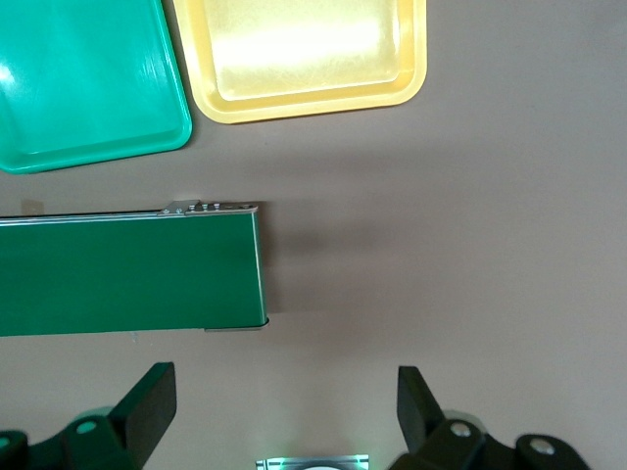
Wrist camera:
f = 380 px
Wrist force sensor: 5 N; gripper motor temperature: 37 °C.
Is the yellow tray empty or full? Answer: It appears to be empty.
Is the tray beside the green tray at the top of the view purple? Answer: No, it is yellow.
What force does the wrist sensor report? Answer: The wrist sensor reports a force of 5 N.
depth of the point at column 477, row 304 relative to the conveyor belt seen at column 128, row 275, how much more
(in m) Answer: Roughly 0.099 m.
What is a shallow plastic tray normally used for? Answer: It is normally used for holding or carrying items.
